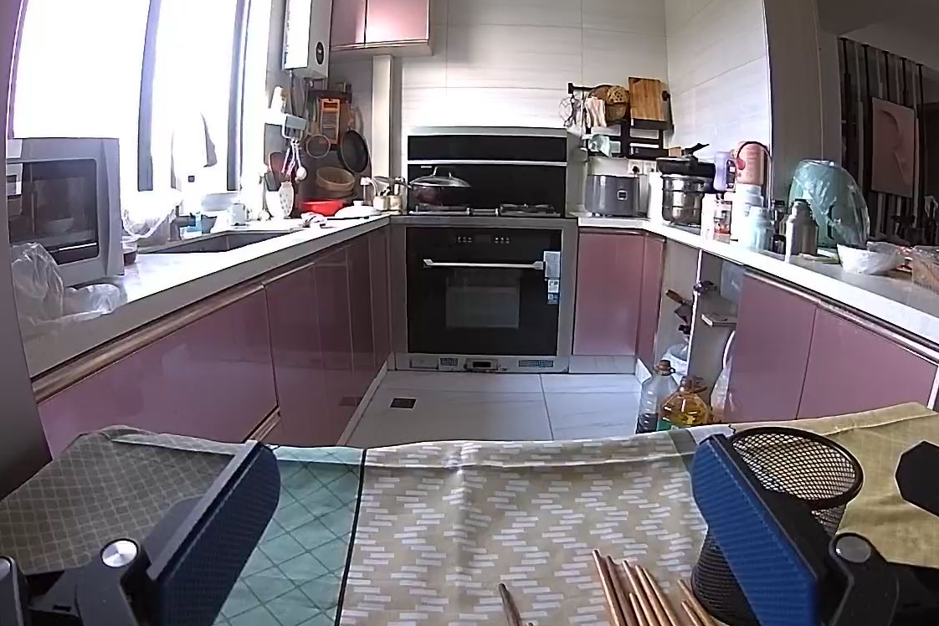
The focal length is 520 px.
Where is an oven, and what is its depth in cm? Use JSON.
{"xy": [488, 289], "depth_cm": 251.8}
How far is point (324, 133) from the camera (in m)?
2.670
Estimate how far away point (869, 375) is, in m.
0.775
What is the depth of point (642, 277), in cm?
248.5
